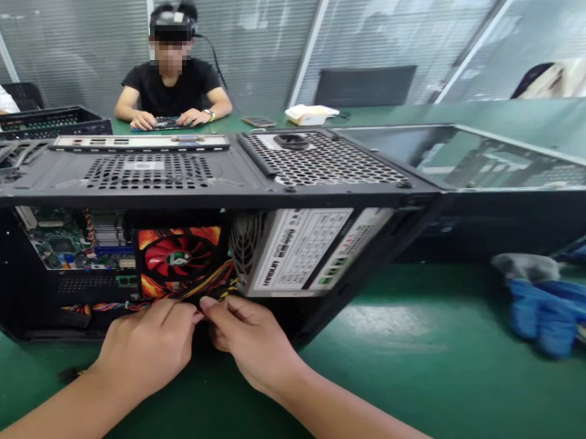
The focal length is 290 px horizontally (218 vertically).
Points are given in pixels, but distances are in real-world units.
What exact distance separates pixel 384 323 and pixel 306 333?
142 mm

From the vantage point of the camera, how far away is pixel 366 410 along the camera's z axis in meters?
0.25

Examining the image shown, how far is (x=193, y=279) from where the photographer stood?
338mm

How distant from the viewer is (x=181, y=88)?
1375mm

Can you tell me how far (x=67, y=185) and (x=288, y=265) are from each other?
181 mm

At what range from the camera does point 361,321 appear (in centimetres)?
43.3

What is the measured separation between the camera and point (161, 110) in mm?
1382

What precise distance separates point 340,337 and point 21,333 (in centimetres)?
39.0

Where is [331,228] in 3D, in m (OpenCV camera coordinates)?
(0.022, 0.008, 0.223)

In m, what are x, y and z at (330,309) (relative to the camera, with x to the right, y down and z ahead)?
(0.033, 0.109, 0.299)

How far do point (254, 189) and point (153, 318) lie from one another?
16.8 cm

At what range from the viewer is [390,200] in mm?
210

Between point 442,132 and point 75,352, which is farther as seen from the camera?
point 442,132

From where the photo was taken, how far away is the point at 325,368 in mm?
349

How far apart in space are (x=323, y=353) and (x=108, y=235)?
0.31m

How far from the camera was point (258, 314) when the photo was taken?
298mm

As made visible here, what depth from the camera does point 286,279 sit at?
0.849 feet

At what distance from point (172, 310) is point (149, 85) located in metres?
1.50

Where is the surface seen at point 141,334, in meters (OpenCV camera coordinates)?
(-0.113, 0.127, 0.203)
